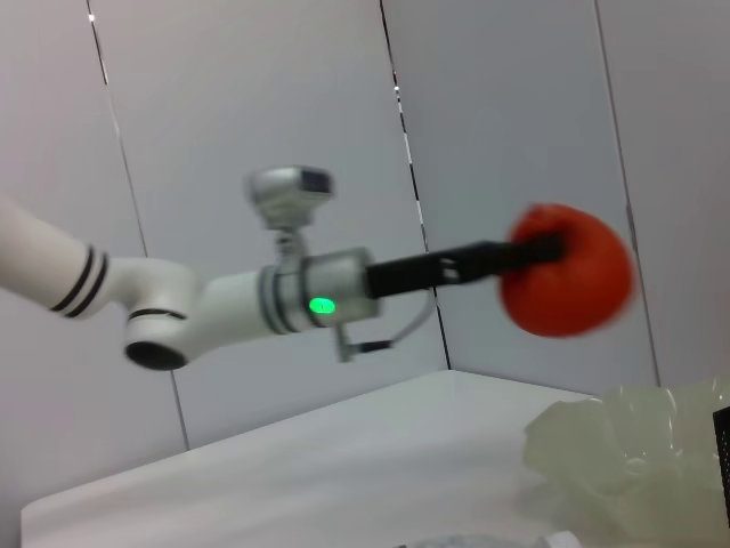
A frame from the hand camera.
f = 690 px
> Guess how far the grey panelled wall @ (228, 103) is from the lens. In inches, please. Return JSON.
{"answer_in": 36.2}
> how far away is the grey panelled wall @ (228, 103) from the plate @ (623, 449)
In inches, please. Return JSON.
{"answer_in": 25.4}
> Distance of the plate @ (623, 449) from the lens? In inches, please. Return JSON.
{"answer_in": 22.5}
> Is the spot at (233, 433) in excess of 20 inches from the lens? Return JSON.
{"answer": true}
